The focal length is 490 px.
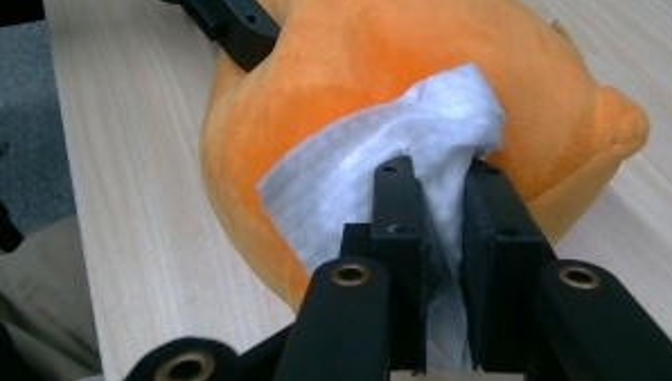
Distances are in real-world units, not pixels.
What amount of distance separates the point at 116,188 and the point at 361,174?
179mm

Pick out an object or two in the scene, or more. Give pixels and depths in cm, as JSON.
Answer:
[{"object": "white wipe", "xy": [422, 129], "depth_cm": 9.4}]

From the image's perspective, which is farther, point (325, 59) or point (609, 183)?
point (609, 183)

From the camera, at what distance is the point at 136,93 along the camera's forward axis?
0.271m

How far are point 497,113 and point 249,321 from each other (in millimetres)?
133

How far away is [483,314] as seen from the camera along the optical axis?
0.242ft

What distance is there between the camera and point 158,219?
0.733 ft

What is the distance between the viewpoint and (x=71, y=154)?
254mm

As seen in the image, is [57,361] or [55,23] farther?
[55,23]

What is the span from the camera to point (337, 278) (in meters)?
0.068

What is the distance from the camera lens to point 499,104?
0.334ft

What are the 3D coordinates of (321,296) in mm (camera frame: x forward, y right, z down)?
(65, -2, 14)

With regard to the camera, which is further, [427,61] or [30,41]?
[30,41]

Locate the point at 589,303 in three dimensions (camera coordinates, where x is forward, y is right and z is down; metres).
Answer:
(0.060, 0.032, 0.014)

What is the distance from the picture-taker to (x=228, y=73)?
0.161 metres

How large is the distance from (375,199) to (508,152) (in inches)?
1.57

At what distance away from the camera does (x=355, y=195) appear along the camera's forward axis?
0.093 meters

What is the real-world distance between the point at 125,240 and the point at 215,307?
0.055 meters
